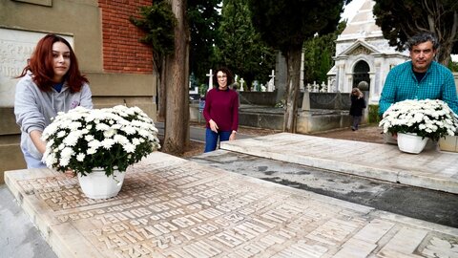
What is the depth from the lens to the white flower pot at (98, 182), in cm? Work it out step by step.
Edge pixels: (77, 177), (123, 181)
Physical size across the line of sight ≈ 32.1 cm
Size in pixels = √((123 - 77)² + (181 - 177)²) = 46 px
Focal length ≈ 320 px
Distance = focal length × physical size / size in pixels = 320 × 32.1 / 46 = 223.3 cm
